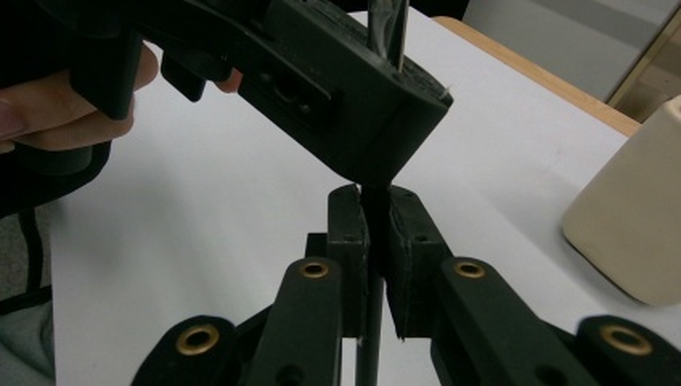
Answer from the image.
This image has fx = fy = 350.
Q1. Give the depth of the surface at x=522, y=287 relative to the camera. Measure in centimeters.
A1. about 22.2cm

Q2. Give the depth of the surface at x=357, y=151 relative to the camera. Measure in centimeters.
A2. about 9.1cm

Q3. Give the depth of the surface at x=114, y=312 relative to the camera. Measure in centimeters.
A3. about 18.3cm

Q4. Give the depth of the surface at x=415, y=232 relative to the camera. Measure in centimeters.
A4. about 8.0cm

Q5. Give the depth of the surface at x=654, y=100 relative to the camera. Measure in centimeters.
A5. about 148.8cm

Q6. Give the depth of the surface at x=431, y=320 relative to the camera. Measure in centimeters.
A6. about 7.8cm

